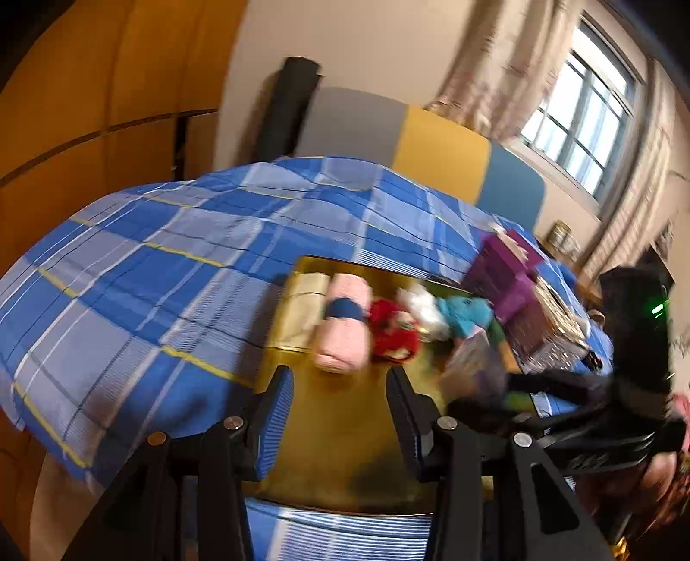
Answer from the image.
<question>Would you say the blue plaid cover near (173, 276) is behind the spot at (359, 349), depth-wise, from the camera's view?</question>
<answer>yes</answer>
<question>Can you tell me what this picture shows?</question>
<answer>A gripper with two black fingers faces an open container of rolled and bunched cloth items on a bed with a blue plaid cover, with a curtained window in the background.</answer>
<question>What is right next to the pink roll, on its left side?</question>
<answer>A cream-coloured folded cloth is next to the pink roll, on its left.</answer>
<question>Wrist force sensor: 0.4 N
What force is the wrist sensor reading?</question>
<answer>0.4 N</answer>
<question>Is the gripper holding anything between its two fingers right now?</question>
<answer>No, nothing</answer>
